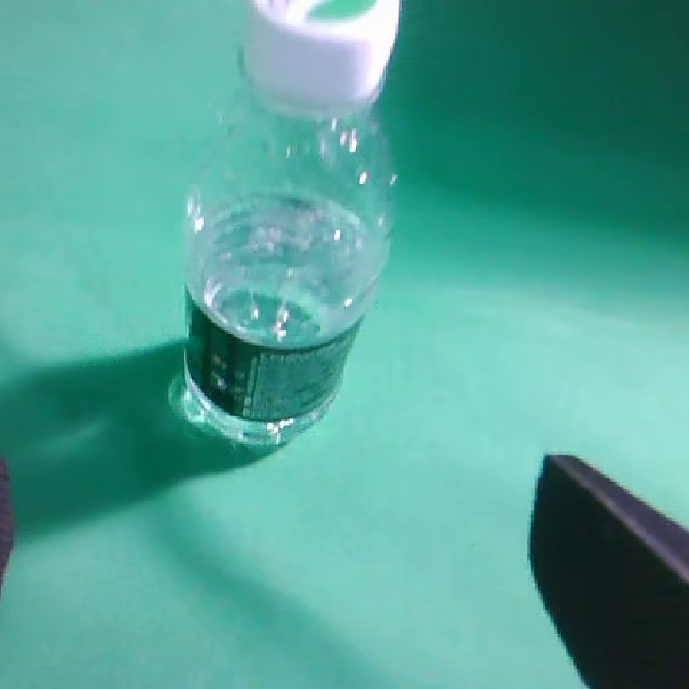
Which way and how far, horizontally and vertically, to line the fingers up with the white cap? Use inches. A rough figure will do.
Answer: Right 0 inches; up 3 inches
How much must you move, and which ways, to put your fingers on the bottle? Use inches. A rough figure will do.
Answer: Right 0 inches; up 1 inch; forward 4 inches
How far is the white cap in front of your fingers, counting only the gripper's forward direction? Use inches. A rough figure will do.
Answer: 3 inches
